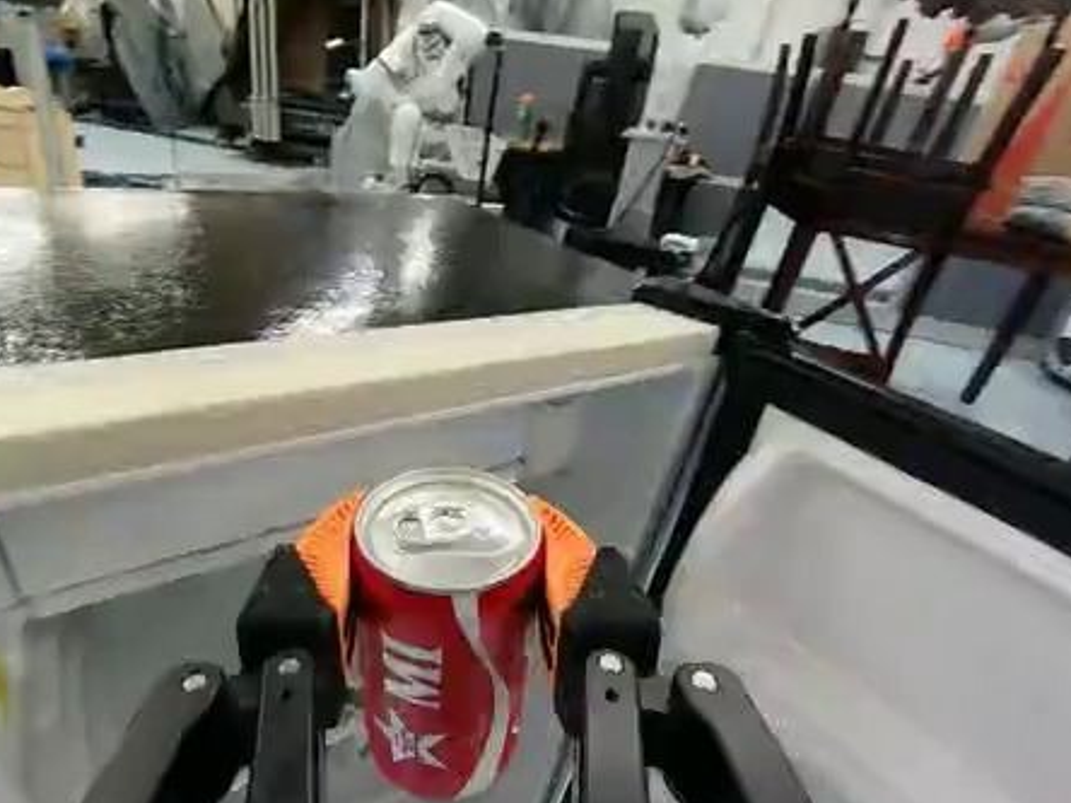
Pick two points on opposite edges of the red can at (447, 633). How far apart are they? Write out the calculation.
Real size ≈ 10.7 cm
Edge pixels: (447, 469), (447, 796)
Apparent size = 796 - 469 = 327 px
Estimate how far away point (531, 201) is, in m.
2.881
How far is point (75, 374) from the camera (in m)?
0.233
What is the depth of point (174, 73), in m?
6.658
